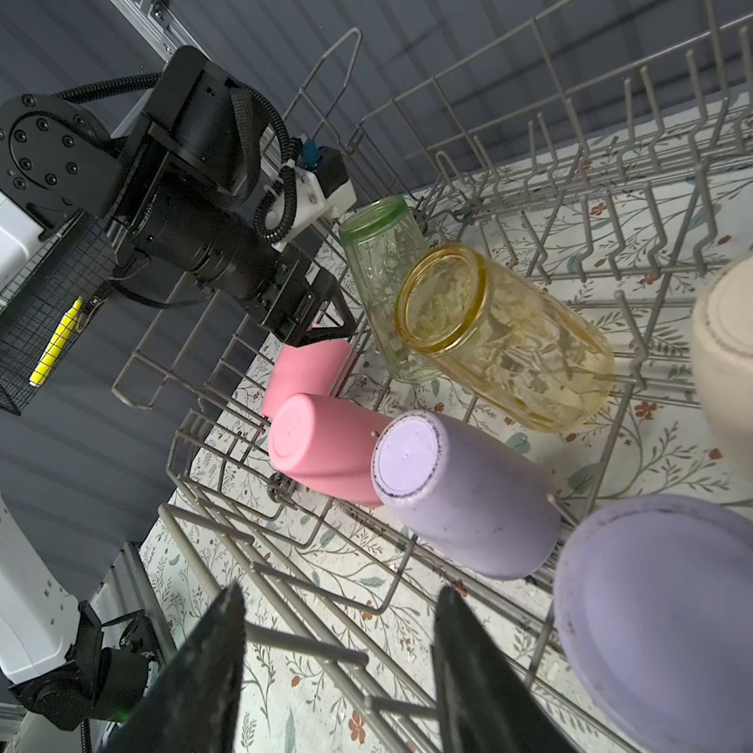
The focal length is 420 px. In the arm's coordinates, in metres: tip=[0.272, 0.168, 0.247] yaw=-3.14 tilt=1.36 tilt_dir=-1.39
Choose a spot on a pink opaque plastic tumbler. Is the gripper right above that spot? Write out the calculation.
Pink opaque plastic tumbler: pixel (324, 432)
Going straight down, the gripper lands at: (628, 746)
Offset right in the image ≈ -0.099 m
Offset up in the image ≈ 0.164 m
Image right, in the arm's axes = (cos(yaw), sin(yaw)) = (cos(-3.14), sin(-3.14)) = (-1.000, -0.002)
Image up, in the arm's axes = (-sin(yaw), cos(yaw)) = (0.002, -1.000)
Move = offset right × image right + offset up × image up = -0.099 × (-1.000, -0.002) + 0.164 × (0.002, -1.000) = (0.099, -0.164) m
Target = tip + move = (0.272, 0.168) + (0.099, -0.164) = (0.371, 0.004) m
Distance to move = √(0.099² + (-0.164)²) = 0.192 m
Lined up (within 0.02 m)? 0.192 ≥ 0.02, so no
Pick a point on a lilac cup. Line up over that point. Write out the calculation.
Lilac cup: pixel (467, 492)
Going straight down, the gripper lands at: (628, 746)
Offset right in the image ≈ -0.003 m
Offset up in the image ≈ 0.078 m
Image right, in the arm's axes = (cos(yaw), sin(yaw)) = (cos(-3.14), sin(-3.14)) = (-1.000, -0.002)
Image up, in the arm's axes = (-sin(yaw), cos(yaw)) = (0.002, -1.000)
Move = offset right × image right + offset up × image up = -0.003 × (-1.000, -0.002) + 0.078 × (0.002, -1.000) = (0.003, -0.078) m
Target = tip + move = (0.272, 0.168) + (0.003, -0.078) = (0.275, 0.090) m
Distance to move = √(0.003² + (-0.078)²) = 0.078 m
Lined up before the move (within 0.02 m)? 0.078 ≥ 0.02, so no
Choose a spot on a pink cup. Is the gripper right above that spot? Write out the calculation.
Pink cup: pixel (312, 367)
Going straight down, the gripper lands at: (628, 746)
Offset right in the image ≈ -0.149 m
Offset up in the image ≈ 0.296 m
Image right, in the arm's axes = (cos(yaw), sin(yaw)) = (cos(-3.14), sin(-3.14)) = (-1.000, -0.002)
Image up, in the arm's axes = (-sin(yaw), cos(yaw)) = (0.002, -1.000)
Move = offset right × image right + offset up × image up = -0.149 × (-1.000, -0.002) + 0.296 × (0.002, -1.000) = (0.150, -0.296) m
Target = tip + move = (0.272, 0.168) + (0.150, -0.296) = (0.422, -0.128) m
Distance to move = √(0.150² + (-0.296)²) = 0.332 m
Lined up (within 0.02 m)? 0.332 ≥ 0.02, so no
